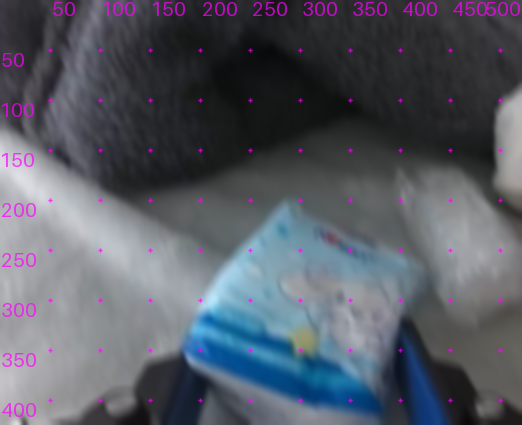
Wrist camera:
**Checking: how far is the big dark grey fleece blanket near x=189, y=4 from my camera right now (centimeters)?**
11.9 centimeters

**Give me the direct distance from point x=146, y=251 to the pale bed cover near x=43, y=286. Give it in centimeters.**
4.6 centimeters

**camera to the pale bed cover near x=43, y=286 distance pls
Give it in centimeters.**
13.8 centimeters

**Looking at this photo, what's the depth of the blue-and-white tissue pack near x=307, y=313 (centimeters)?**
10.3 centimeters

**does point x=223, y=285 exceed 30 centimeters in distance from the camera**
no

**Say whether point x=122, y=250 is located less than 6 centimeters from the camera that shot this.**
no

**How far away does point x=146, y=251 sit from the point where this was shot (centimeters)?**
14.0 centimeters

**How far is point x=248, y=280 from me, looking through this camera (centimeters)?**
10.9 centimeters

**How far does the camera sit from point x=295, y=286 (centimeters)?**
11.0 centimeters

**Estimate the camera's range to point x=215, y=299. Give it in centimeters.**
10.5 centimeters

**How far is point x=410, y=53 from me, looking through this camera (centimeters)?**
14.3 centimeters

